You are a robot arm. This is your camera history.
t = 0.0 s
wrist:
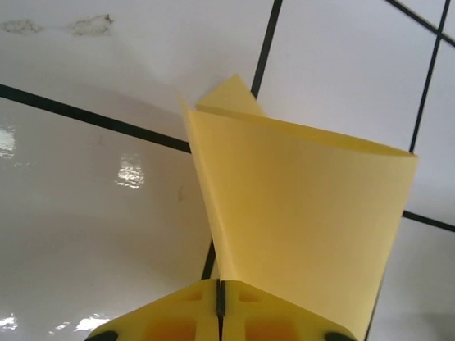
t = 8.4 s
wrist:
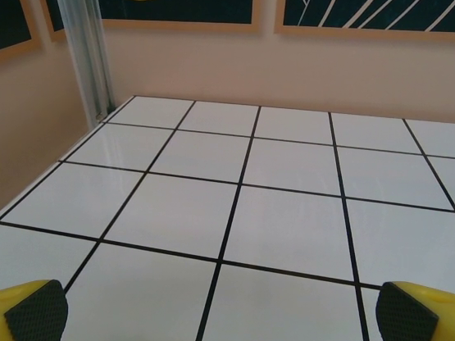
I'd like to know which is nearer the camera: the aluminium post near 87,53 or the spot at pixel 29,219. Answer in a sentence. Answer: Measured from the camera, the closer of the aluminium post near 87,53 and the spot at pixel 29,219 is the spot at pixel 29,219.
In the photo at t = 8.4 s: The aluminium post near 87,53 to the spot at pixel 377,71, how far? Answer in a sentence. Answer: distance from the aluminium post near 87,53 to the spot at pixel 377,71 is roughly 400mm
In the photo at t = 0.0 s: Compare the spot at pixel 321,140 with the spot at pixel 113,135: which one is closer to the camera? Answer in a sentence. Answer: The nearer to the camera, of the spot at pixel 321,140 and the spot at pixel 113,135, is the spot at pixel 113,135.
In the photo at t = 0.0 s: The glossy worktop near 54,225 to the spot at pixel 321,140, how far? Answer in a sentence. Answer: The 3D distance between the glossy worktop near 54,225 and the spot at pixel 321,140 comes to 115mm.
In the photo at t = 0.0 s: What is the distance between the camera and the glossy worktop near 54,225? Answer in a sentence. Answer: From where the picture was taken, the glossy worktop near 54,225 is about 106mm away.
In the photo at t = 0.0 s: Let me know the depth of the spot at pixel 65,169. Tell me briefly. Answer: The spot at pixel 65,169 sits 107mm from the camera.
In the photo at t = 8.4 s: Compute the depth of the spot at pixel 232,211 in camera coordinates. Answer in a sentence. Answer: The range from the camera to the spot at pixel 232,211 is 295mm.
